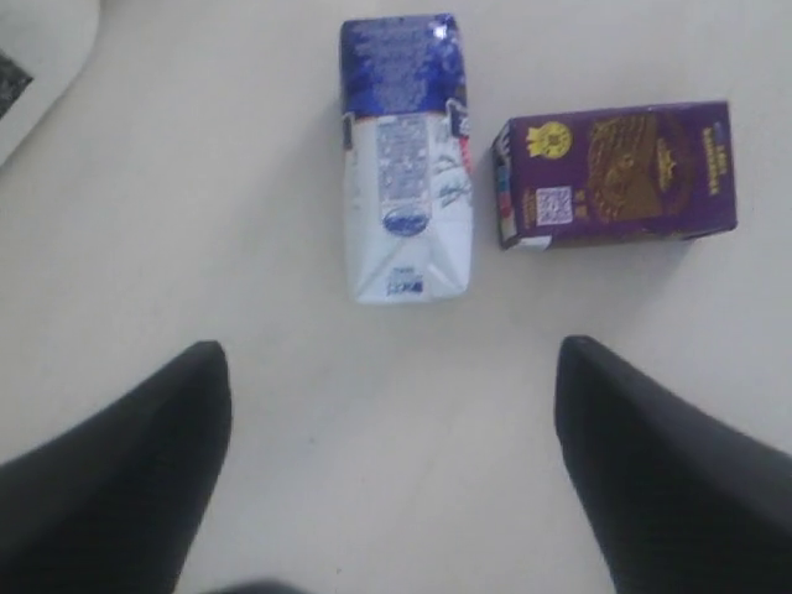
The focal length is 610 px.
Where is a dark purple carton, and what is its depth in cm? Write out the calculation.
Location: (634, 173)
Opposite edges: (609, 110), (619, 242)
Size in pixels = √((619 − 609)² + (242 − 110)²) = 132 px
Physical size ≈ 5.1 cm
Distance from the camera = focal length × physical size / size in pixels = 610 × 5.1 / 132 = 23.6 cm
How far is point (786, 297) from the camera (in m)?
0.259
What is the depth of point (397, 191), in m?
0.216
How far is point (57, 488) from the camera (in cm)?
7.0
